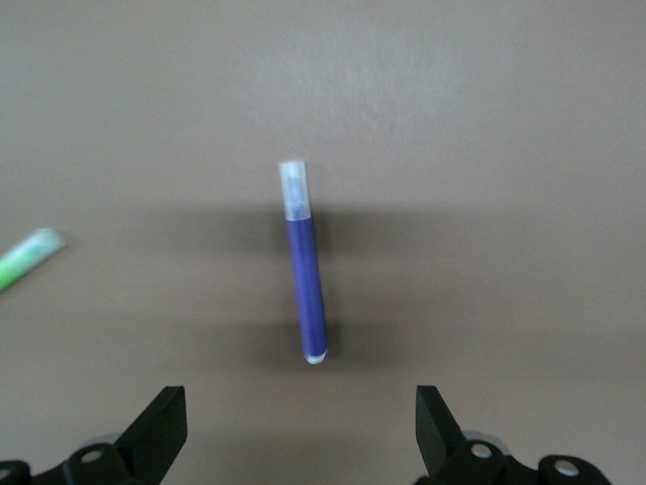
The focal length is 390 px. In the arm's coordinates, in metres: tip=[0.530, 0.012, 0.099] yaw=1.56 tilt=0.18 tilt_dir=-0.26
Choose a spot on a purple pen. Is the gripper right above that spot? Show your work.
Purple pen: pixel (305, 265)
Where the gripper would land: (316, 308)
Error right in the picture ≈ -0.006 m
Error up in the picture ≈ 0.028 m
Picture right, in the arm's axes = (cos(yaw), sin(yaw)) = (cos(1.56), sin(1.56)) = (0.011, 1.000)
Picture up, in the arm's axes = (-sin(yaw), cos(yaw)) = (-1.000, 0.011)
Move = error right × picture right + error up × picture up = -0.006 × (0.011, 1.000) + 0.028 × (-1.000, 0.011) = (-0.028, -0.006) m
Target = tip + move = (0.530, 0.012) + (-0.028, -0.006) = (0.502, 0.006) m
Distance to move = √((-0.028)² + (-0.006)²) = 0.029 m
Lined up (within 0.02 m)? 0.029 ≥ 0.02, so no
